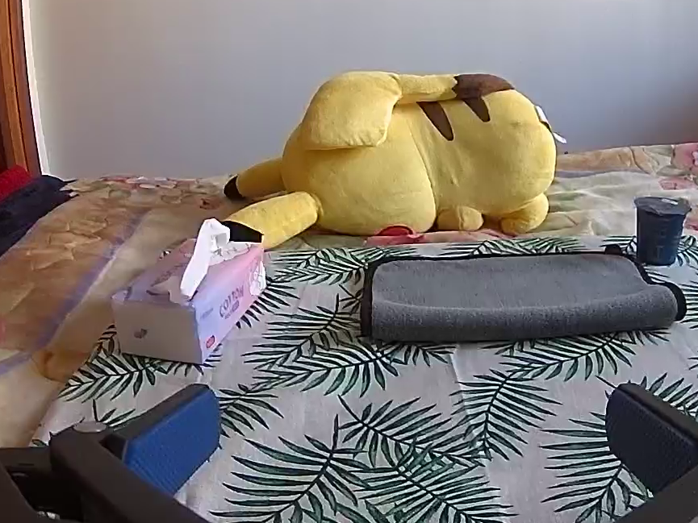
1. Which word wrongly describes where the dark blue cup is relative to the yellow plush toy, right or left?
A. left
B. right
A
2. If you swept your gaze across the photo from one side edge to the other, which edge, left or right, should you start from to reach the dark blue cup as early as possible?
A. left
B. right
B
